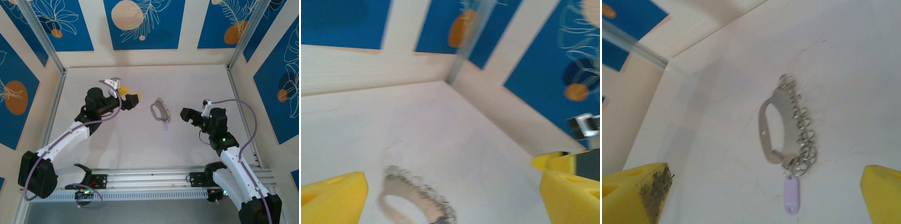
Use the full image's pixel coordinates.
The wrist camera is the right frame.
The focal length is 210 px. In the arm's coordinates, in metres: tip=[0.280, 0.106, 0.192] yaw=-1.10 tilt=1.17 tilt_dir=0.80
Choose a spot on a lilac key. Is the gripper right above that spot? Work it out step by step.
Lilac key: pixel (790, 194)
Going straight down, the gripper lands at: (871, 210)
Error right in the picture ≈ -0.096 m
Error up in the picture ≈ 0.024 m
Picture right, in the arm's axes = (cos(yaw), sin(yaw)) = (cos(-1.10), sin(-1.10)) = (0.454, -0.891)
Picture up, in the arm's axes = (-sin(yaw), cos(yaw)) = (0.891, 0.454)
Move = error right * picture right + error up * picture up = -0.096 * (0.454, -0.891) + 0.024 * (0.891, 0.454) = (-0.022, 0.096) m
Target = tip + move = (0.280, 0.106) + (-0.022, 0.096) = (0.258, 0.202) m
Distance to move = sqrt((-0.022)^2 + 0.096^2) = 0.098 m
Lined up (within 0.02 m)? 0.098 >= 0.02, so no
